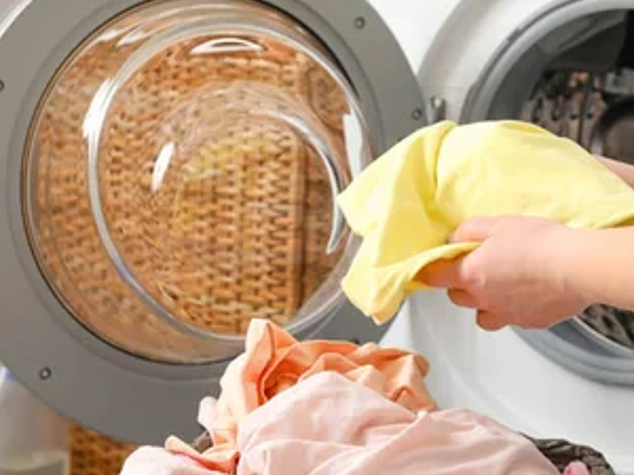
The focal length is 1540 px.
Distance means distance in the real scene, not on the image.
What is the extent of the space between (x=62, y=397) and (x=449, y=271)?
1.53 feet

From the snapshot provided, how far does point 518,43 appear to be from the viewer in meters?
1.50

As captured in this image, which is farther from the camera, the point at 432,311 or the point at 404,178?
the point at 432,311

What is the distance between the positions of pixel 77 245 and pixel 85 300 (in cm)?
6

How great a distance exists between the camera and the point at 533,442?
1.31m

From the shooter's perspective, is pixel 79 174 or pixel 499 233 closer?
pixel 499 233

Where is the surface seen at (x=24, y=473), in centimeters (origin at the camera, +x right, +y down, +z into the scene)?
(-39, 31, 204)

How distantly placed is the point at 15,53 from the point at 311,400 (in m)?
0.47

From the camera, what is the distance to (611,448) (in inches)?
57.1

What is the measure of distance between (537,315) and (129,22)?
594mm

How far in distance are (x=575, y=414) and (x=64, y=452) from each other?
0.84 metres

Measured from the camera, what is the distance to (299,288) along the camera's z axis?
165 cm

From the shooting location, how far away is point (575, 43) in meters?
1.52

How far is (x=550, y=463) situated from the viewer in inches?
47.6

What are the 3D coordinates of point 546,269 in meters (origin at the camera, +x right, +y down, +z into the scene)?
(0.16, 0.02, 1.05)

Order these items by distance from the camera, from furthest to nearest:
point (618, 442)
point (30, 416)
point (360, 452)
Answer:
point (30, 416) > point (618, 442) > point (360, 452)

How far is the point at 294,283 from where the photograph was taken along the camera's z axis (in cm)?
165

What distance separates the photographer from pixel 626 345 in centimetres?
155

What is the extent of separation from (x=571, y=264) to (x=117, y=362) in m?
0.59

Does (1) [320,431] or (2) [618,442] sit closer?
(1) [320,431]

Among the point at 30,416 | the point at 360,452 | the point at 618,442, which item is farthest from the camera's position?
the point at 30,416

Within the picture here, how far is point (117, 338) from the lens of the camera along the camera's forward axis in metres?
1.51

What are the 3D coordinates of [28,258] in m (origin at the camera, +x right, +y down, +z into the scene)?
(-0.27, 0.02, 1.46)
